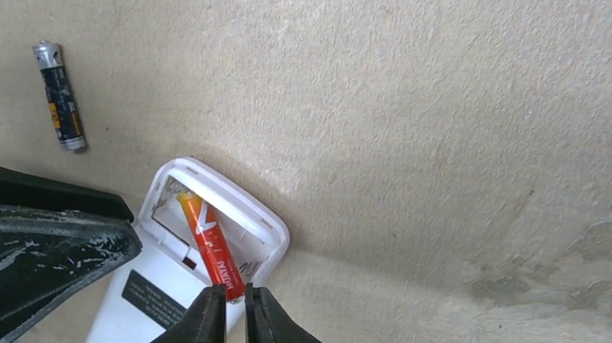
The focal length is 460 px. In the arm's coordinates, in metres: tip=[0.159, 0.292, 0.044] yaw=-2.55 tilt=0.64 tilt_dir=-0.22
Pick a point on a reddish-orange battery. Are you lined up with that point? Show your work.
Reddish-orange battery: at (206, 233)
Spot straight below the gripper: (263, 268)
Gap right in the image ≈ -0.019 m
Gap up in the image ≈ 0.014 m
Image right, in the arm's axes = (cos(yaw), sin(yaw)) = (cos(-2.55), sin(-2.55)) = (-0.830, -0.558)
Image up, in the arm's axes = (-sin(yaw), cos(yaw)) = (0.558, -0.830)
Move = gap right × image right + gap up × image up = -0.019 × (-0.830, -0.558) + 0.014 × (0.558, -0.830) = (0.024, -0.001) m
Goal = tip + move = (0.159, 0.292) + (0.024, -0.001) = (0.183, 0.291) m
Distance to move = √(0.024² + (-0.001)²) = 0.024 m
Lined up (within 0.02 m)? 0.024 ≥ 0.02, so no
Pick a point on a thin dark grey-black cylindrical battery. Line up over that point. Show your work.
Thin dark grey-black cylindrical battery: at (60, 99)
Spot straight below the gripper: (263, 268)
Gap right in the image ≈ -0.088 m
Gap up in the image ≈ 0.056 m
Image right, in the arm's axes = (cos(yaw), sin(yaw)) = (cos(-2.55), sin(-2.55)) = (-0.830, -0.558)
Image up, in the arm's axes = (-sin(yaw), cos(yaw)) = (0.558, -0.830)
Move = gap right × image right + gap up × image up = -0.088 × (-0.830, -0.558) + 0.056 × (0.558, -0.830) = (0.104, 0.003) m
Goal = tip + move = (0.159, 0.292) + (0.104, 0.003) = (0.263, 0.295) m
Distance to move = √(0.104² + 0.003²) = 0.104 m
Lined up before moving (within 0.02 m)? 0.104 ≥ 0.02, so no
